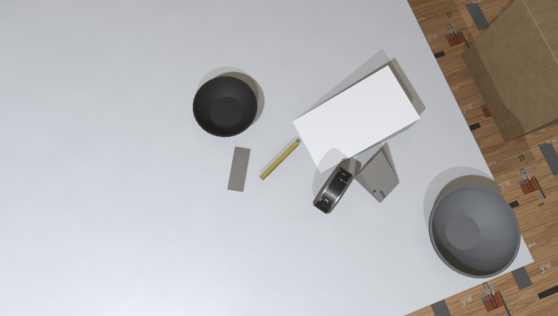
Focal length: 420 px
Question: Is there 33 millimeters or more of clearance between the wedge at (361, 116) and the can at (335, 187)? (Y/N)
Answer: N

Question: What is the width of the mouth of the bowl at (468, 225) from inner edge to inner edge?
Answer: roughly 155 millimeters

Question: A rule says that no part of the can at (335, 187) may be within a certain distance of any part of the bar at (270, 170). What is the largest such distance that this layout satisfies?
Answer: roughly 84 millimeters

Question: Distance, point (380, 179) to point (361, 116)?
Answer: roughly 124 millimeters

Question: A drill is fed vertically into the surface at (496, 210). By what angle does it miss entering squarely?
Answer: roughly 49°

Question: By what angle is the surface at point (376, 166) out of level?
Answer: roughly 38°

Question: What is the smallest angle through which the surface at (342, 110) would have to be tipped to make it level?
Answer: roughly 19°

